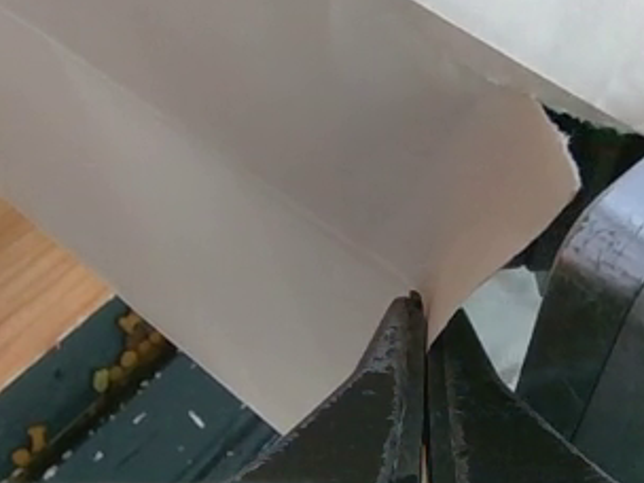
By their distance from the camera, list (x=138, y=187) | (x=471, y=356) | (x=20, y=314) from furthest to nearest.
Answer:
(x=20, y=314)
(x=138, y=187)
(x=471, y=356)

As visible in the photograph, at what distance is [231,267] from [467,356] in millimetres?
72

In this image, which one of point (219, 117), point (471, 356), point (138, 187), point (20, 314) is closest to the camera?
point (471, 356)

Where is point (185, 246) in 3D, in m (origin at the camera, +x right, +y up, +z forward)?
(-0.026, -0.001, 0.183)

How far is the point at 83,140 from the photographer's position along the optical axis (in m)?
0.188

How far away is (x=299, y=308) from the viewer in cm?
16.5

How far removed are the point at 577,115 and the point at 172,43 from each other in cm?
6.9

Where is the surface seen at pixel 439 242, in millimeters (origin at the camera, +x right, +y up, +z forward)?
(17, 0, 129)

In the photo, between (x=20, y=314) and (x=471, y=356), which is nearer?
(x=471, y=356)

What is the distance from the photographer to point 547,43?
104mm

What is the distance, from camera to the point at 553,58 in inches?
4.05

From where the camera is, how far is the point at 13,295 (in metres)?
0.333

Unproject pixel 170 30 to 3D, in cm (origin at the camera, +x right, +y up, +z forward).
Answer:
(-2.3, 3.3, 14.4)

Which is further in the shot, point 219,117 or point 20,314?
point 20,314

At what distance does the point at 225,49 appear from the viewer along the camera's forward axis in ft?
0.451

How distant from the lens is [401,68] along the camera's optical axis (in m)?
0.116

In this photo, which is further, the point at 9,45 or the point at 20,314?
the point at 20,314

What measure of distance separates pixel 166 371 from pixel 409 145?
0.266 m

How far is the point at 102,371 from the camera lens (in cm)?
36.9

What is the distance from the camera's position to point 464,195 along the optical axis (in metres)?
0.121

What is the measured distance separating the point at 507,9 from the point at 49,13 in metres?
0.093

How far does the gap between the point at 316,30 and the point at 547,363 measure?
53 millimetres
